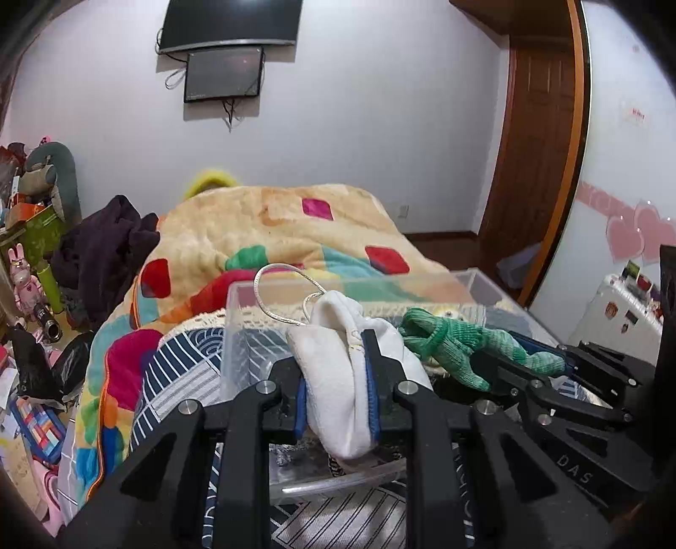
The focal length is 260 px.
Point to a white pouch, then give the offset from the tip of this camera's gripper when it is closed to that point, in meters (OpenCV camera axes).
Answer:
[338, 380], offset (0.000, 0.004, -0.042)

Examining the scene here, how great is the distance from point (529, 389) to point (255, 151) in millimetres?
1465

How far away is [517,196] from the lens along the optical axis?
1643mm

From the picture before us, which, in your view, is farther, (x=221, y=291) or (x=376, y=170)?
(x=376, y=170)

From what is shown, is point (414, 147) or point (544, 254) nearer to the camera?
point (544, 254)

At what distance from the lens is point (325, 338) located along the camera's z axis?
0.101m

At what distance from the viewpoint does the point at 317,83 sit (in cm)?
114.4

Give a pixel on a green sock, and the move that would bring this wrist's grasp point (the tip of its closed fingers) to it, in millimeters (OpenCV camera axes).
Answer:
[460, 342], offset (65, 2, -7)

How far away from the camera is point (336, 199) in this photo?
0.757 meters

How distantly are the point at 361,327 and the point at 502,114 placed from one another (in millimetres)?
2414

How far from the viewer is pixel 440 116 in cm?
149.0

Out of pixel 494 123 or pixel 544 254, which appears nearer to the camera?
pixel 544 254

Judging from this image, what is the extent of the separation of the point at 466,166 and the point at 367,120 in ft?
3.174

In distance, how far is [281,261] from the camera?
1.629 feet

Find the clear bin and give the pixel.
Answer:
(237, 320)

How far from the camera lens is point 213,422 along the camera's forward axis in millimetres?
65

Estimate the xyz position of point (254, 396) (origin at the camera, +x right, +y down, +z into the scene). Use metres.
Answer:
(-0.027, 0.040, 0.074)

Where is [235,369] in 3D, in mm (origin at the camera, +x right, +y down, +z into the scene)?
(-63, 59, 142)

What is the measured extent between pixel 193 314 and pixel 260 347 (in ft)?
0.758

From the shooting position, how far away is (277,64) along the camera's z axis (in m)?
1.012
